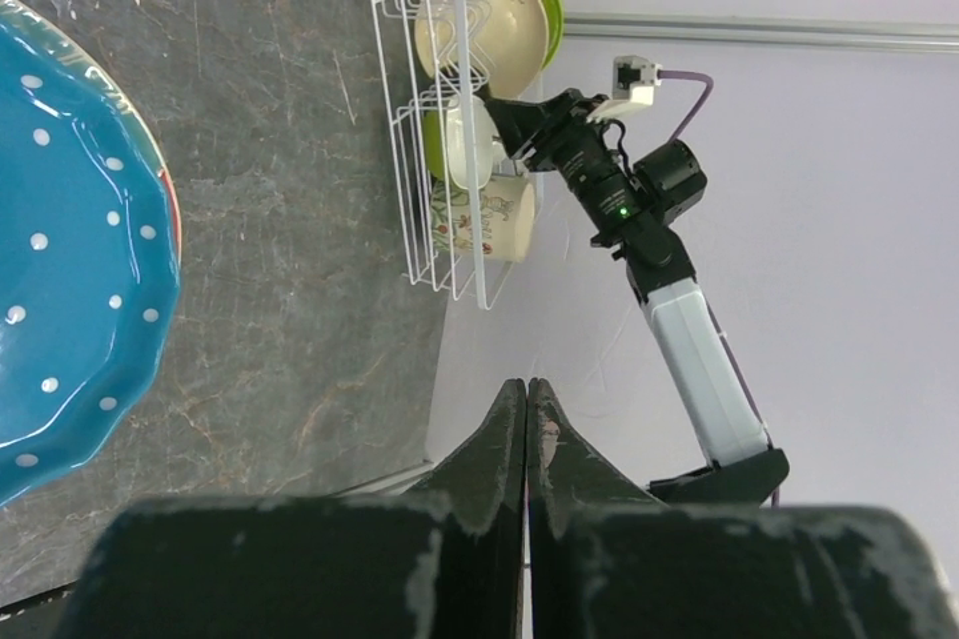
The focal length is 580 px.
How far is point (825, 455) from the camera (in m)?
0.80
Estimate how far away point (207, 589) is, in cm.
3.0
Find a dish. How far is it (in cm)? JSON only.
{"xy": [510, 39], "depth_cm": 66.6}
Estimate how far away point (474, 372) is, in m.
0.89
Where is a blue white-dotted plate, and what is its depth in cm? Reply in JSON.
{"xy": [67, 199], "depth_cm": 26.8}
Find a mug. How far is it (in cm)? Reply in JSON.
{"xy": [506, 196], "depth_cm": 67.3}
